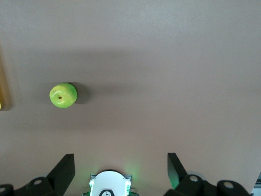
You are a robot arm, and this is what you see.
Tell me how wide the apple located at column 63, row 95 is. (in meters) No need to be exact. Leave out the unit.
0.09
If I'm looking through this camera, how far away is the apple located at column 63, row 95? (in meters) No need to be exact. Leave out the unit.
0.49
